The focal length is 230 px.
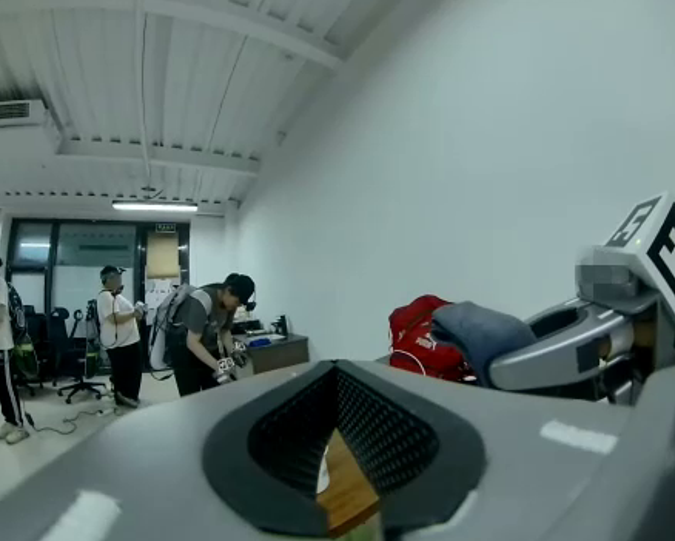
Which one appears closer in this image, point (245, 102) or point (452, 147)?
point (452, 147)

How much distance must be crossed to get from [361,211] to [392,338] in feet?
2.59

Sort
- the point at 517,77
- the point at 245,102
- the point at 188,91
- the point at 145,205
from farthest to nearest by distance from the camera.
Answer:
the point at 145,205
the point at 245,102
the point at 188,91
the point at 517,77

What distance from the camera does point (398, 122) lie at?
1.11 m

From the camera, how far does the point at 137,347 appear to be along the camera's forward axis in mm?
2030

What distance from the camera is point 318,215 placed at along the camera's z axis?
175.4 cm

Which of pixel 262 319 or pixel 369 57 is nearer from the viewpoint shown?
pixel 369 57

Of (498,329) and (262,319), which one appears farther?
(262,319)

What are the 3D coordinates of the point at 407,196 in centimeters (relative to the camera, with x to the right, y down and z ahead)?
(35.7, -37.0, 111.6)

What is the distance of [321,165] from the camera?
170.6 centimetres

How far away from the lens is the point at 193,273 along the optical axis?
11.914 ft

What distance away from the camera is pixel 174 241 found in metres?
3.64

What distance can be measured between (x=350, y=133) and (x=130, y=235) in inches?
164.24

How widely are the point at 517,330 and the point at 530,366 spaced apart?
0.119ft

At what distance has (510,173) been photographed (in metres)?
0.72

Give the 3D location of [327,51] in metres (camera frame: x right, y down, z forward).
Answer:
(-0.057, -1.610, 1.298)

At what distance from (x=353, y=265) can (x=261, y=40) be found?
1.85 m

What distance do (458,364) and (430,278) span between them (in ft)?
1.46

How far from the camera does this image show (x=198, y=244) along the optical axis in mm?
3728

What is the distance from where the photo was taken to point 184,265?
145.58 inches

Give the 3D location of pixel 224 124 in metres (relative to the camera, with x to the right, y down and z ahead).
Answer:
(-1.214, -1.566, 2.055)

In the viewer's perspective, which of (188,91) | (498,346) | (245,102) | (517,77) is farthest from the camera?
(245,102)

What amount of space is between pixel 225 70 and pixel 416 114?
1.67 meters
